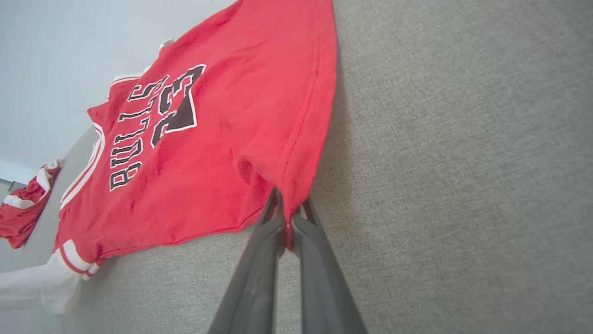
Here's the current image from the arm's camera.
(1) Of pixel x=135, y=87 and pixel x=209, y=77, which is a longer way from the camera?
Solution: pixel x=135, y=87
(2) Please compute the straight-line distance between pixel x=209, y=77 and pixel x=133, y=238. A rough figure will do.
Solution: 17 centimetres
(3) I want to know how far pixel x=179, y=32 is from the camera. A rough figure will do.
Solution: 53 centimetres
